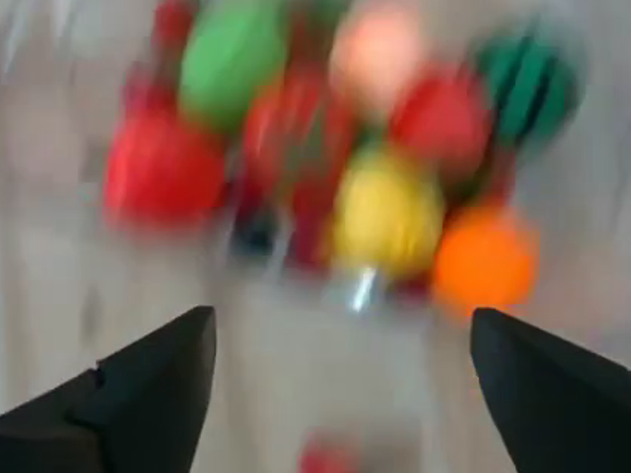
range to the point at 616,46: 11.9 inches.
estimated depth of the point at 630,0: 12.1 inches.
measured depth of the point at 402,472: 9.9 inches.
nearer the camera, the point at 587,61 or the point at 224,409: The point at 224,409.
